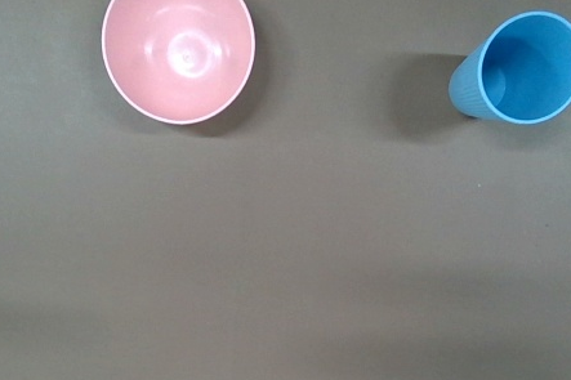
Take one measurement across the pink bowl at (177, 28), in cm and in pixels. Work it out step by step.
Real size ≈ 13.5 cm
Opposite edges: (102, 41), (254, 41)
Apparent size = 254 - 102 = 152 px
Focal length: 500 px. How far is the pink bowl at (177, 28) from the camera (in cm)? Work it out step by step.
Distance from the camera = focal length × real size / apparent size = 500 × 13.5 / 152 = 44.4 cm
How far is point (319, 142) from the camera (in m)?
0.50
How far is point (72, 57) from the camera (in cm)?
49.1
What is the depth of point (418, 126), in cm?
49.6
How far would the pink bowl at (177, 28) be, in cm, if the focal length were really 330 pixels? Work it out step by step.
Distance from the camera = focal length × real size / apparent size = 330 × 13.5 / 152 = 29.3 cm
